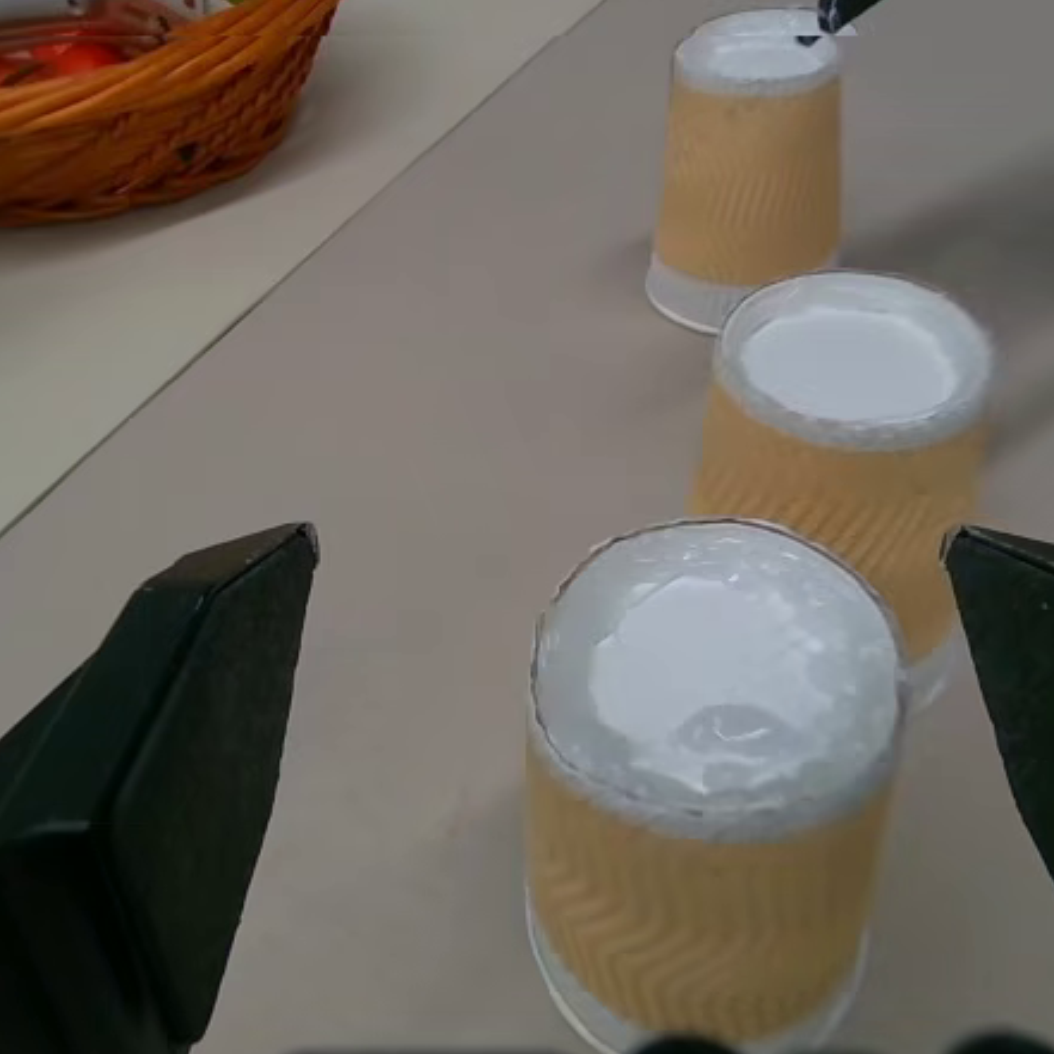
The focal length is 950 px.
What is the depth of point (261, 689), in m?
0.085
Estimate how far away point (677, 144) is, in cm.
30.4
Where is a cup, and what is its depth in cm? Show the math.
Pixel: (718, 663)
Endpoints: (527, 779), (887, 803)
Size in pixels = √((887 − 527)² + (803 − 779)²) = 361 px
Physical size ≈ 5.3 cm
Depth = focal length × physical size ÷ size in pixels = 950 × 5.3 ÷ 361 = 13.9 cm
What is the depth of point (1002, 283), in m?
0.336
